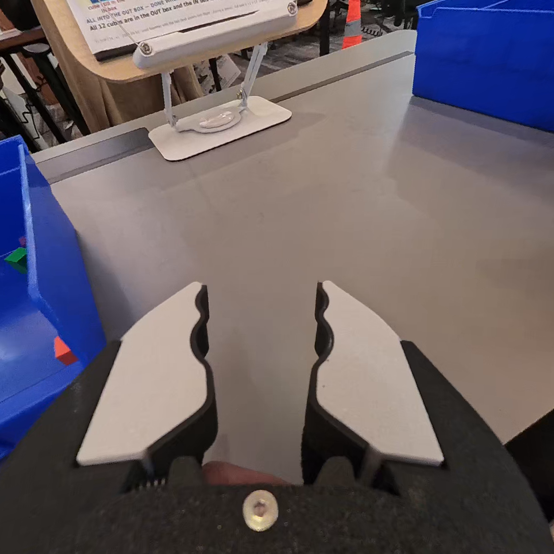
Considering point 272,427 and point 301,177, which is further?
point 301,177

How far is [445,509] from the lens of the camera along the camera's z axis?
1.96 inches

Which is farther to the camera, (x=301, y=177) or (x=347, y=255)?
(x=301, y=177)

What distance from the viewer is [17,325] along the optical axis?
258mm

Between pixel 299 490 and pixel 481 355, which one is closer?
pixel 299 490

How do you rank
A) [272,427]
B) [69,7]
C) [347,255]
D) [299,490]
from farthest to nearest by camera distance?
[69,7], [347,255], [272,427], [299,490]

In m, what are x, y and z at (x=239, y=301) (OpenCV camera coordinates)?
(-0.033, 0.022, 0.249)

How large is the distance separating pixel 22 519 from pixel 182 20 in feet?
1.55

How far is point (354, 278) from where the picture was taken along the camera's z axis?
252mm

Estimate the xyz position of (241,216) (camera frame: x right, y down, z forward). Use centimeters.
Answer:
(-4.1, -6.5, 33.8)

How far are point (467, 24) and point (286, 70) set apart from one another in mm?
415

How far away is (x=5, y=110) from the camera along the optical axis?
1934 mm

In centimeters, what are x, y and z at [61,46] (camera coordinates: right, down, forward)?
(-87.4, -92.0, 125.5)

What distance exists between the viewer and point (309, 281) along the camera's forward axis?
10.06 inches

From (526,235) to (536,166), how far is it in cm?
11.9

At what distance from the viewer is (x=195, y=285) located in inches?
4.68

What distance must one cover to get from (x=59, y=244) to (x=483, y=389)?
1.037 ft

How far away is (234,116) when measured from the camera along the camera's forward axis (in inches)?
21.00

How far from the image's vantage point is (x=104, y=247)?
329 millimetres

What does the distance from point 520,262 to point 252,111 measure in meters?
0.48

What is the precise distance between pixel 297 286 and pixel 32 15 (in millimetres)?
2174

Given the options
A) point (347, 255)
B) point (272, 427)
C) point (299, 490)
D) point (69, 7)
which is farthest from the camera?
point (69, 7)

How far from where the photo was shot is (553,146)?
352mm
